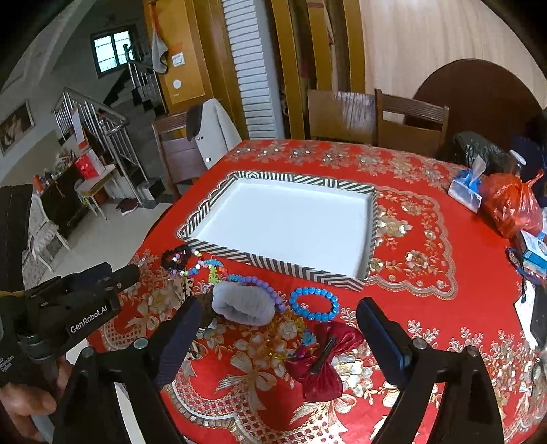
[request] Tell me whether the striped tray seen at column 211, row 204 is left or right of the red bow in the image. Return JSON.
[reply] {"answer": "left"}
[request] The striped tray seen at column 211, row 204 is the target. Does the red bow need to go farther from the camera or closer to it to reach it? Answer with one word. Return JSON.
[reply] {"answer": "farther"}
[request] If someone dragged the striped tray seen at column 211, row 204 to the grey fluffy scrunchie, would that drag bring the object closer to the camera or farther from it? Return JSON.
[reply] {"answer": "closer"}
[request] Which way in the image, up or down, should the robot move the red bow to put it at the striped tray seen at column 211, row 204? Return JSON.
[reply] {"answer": "up"}
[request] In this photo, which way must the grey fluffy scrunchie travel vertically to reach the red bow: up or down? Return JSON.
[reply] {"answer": "down"}
